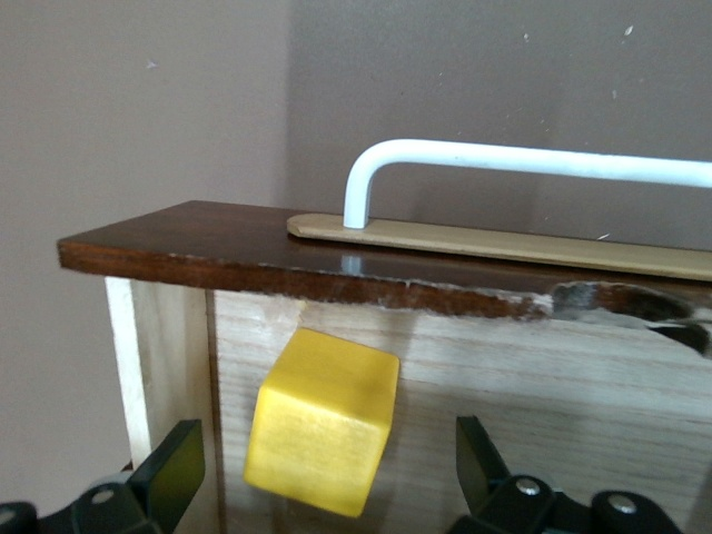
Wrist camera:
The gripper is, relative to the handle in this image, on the left.
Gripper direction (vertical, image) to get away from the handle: down.
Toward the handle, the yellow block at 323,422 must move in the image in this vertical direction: up.
